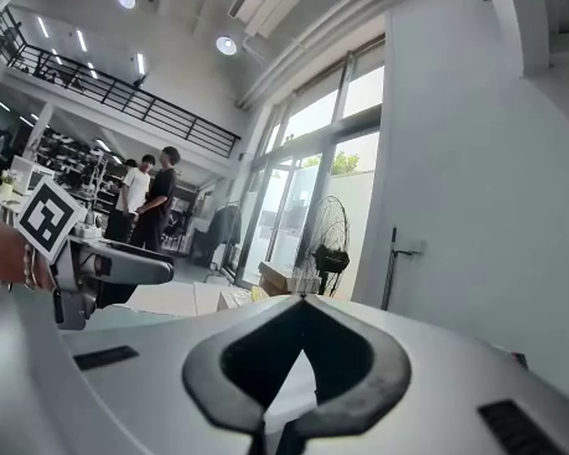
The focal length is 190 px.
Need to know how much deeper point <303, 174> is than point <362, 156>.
0.92 meters
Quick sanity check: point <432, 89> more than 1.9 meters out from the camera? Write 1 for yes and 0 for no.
0
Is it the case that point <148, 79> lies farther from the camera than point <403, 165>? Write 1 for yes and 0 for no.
1
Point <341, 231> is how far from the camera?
1.92 meters
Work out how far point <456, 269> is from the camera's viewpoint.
0.75 meters
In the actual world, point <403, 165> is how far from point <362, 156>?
0.92 meters
